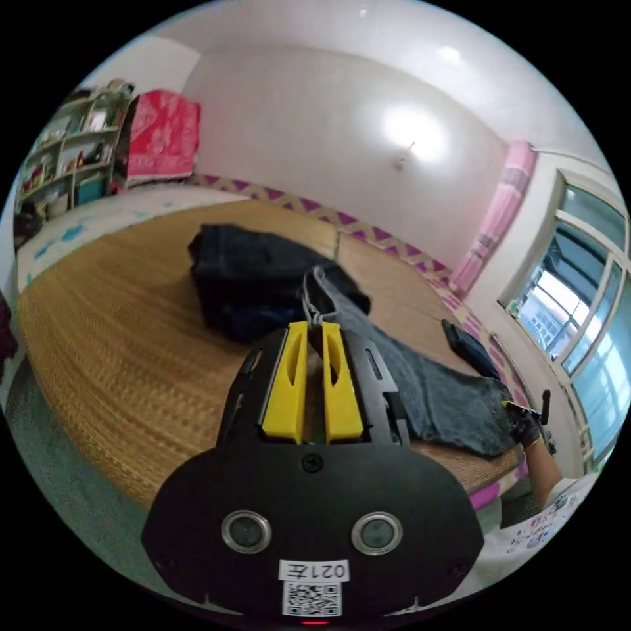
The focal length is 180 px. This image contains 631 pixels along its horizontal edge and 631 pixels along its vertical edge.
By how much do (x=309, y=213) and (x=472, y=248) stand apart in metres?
1.756

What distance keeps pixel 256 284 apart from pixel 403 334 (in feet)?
1.707

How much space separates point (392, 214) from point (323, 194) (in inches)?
27.72

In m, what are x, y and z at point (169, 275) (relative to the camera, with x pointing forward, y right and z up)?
(0.361, -0.367, 0.114)

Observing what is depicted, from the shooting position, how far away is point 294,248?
0.456 meters

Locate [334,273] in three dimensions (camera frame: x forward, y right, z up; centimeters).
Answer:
(43.1, 3.7, 11.4)

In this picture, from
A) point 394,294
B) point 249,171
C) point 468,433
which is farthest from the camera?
point 249,171

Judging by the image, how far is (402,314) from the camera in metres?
0.732

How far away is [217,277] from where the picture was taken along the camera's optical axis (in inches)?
9.97

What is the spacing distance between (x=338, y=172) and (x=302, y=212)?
1.742ft

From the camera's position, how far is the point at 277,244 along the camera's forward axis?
0.430m

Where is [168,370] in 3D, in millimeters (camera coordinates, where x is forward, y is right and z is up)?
(214, -222, -72)

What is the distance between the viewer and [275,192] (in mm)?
1542

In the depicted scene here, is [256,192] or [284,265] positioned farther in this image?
[256,192]

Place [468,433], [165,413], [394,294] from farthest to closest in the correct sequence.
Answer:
[394,294] > [468,433] > [165,413]

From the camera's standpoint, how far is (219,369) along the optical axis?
0.254 m

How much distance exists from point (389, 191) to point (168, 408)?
6.735ft

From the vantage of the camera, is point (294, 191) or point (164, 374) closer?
point (164, 374)

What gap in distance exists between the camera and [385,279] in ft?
3.300

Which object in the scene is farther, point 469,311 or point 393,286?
point 469,311

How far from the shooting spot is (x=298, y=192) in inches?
60.28

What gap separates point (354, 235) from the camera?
1751 mm

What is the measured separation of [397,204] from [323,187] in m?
0.732
